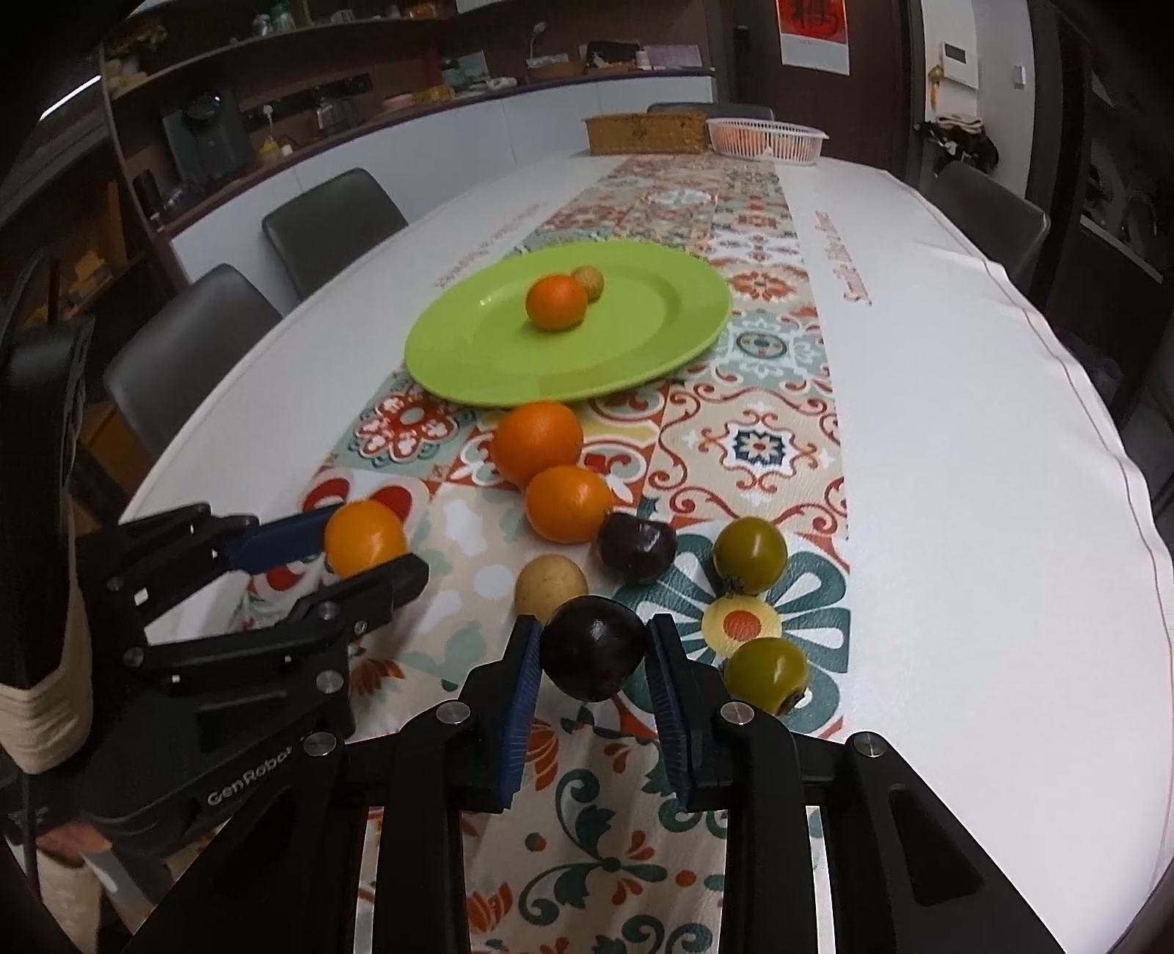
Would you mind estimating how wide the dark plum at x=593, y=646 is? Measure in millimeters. approx. 27 mm
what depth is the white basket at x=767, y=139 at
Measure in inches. approx. 24.7 in
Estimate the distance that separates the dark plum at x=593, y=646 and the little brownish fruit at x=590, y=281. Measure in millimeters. approx. 257 mm
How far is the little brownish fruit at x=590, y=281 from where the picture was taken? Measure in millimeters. approx. 285 mm
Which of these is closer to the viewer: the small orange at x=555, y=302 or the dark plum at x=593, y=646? the dark plum
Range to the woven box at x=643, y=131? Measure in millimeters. approx. 708 mm
